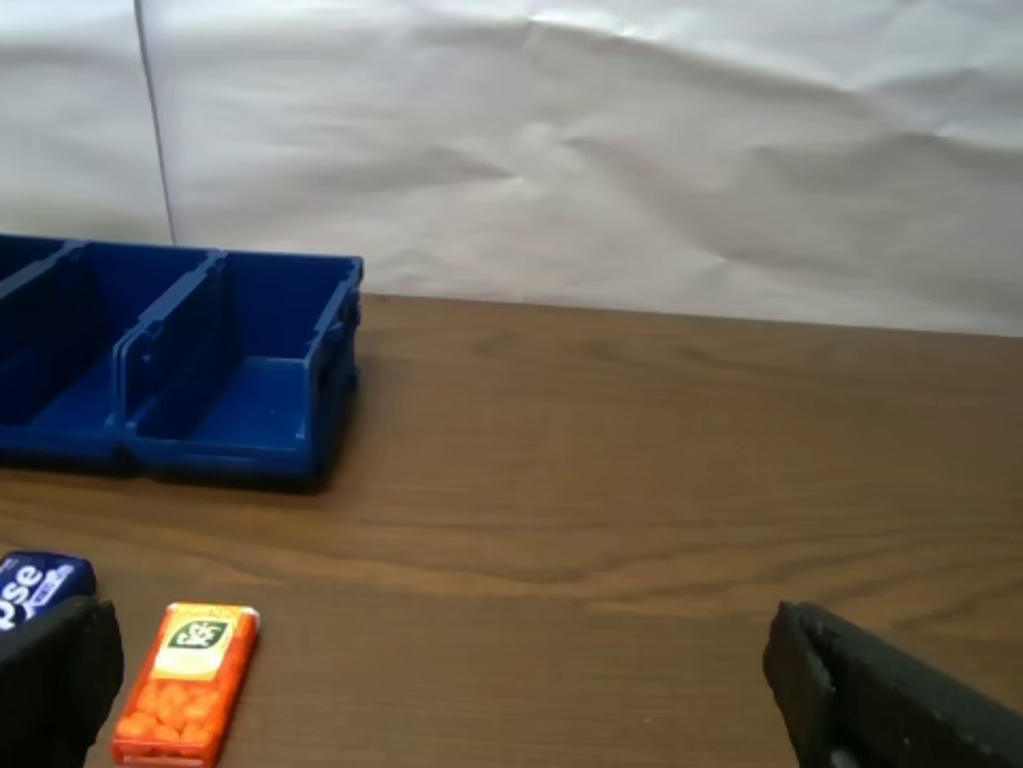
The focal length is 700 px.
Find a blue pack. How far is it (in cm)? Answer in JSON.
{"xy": [35, 579], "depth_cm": 28.6}
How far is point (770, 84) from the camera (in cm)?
51.5
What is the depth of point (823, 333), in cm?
60.1
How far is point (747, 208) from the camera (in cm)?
56.4
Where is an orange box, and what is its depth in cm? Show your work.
Location: (177, 713)
Edges: (141, 671), (232, 702)
Span in pixels = sqrt((232 - 141)**2 + (702 - 671)**2) = 96 px
True span ~ 3.7 cm
Distance = focal length * true span / span in pixels = 700 * 3.7 / 96 = 27.0 cm
